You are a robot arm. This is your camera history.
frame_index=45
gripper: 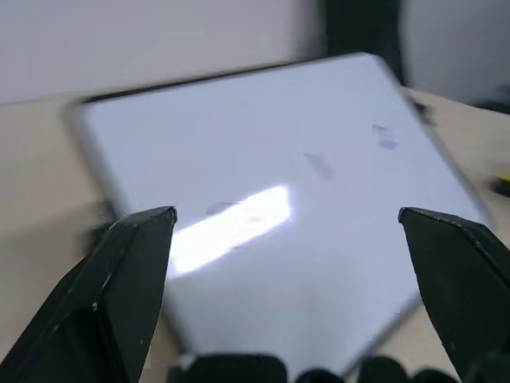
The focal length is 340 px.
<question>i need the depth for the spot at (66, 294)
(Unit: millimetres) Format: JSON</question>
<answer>{"estimate_mm": 61}</answer>
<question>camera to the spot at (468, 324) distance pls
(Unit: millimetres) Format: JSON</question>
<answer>{"estimate_mm": 70}</answer>
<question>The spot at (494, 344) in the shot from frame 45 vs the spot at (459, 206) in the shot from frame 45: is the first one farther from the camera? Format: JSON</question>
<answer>{"estimate": false}</answer>
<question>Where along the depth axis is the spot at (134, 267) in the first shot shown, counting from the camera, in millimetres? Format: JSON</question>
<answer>{"estimate_mm": 73}</answer>
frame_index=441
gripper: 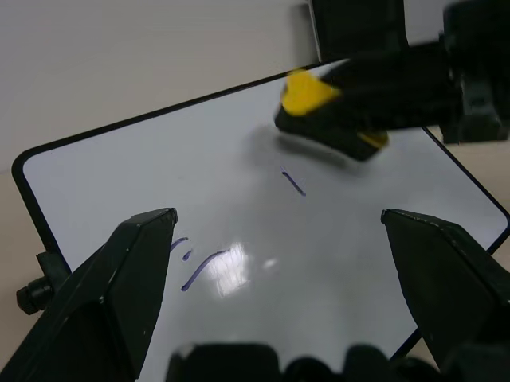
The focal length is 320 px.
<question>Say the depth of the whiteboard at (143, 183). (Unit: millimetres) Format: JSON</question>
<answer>{"estimate_mm": 179}</answer>
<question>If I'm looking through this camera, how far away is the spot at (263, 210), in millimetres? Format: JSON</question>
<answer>{"estimate_mm": 191}</answer>
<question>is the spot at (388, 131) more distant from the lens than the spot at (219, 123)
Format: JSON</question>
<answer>{"estimate": false}</answer>
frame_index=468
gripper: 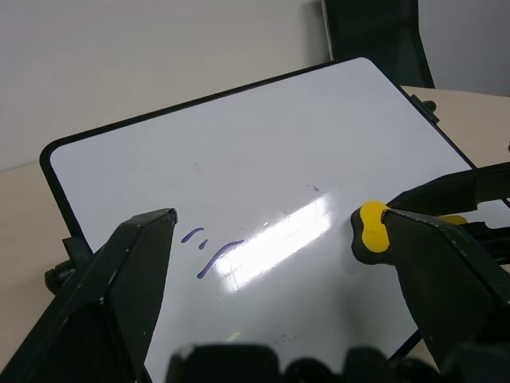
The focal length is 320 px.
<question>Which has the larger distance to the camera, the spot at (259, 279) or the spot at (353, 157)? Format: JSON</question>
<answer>{"estimate": "spot at (353, 157)"}</answer>
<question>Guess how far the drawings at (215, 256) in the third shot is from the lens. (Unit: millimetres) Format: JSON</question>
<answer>{"estimate_mm": 168}</answer>
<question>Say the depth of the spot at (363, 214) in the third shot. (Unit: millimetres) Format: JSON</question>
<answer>{"estimate_mm": 188}</answer>
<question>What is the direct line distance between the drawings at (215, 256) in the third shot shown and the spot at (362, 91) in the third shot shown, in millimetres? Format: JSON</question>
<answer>{"estimate_mm": 191}</answer>
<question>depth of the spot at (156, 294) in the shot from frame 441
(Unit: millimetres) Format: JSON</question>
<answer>{"estimate_mm": 85}</answer>
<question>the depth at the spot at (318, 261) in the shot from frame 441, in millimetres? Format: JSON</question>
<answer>{"estimate_mm": 181}</answer>
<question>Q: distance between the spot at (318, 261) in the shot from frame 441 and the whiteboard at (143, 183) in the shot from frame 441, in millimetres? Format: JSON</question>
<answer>{"estimate_mm": 110}</answer>
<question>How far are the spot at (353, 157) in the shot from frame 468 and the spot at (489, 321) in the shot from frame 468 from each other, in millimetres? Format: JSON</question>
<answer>{"estimate_mm": 176}</answer>
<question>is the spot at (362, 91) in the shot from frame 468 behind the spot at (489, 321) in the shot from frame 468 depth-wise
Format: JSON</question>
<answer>{"estimate": true}</answer>
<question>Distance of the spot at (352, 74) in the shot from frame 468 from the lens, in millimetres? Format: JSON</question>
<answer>{"estimate_mm": 275}</answer>
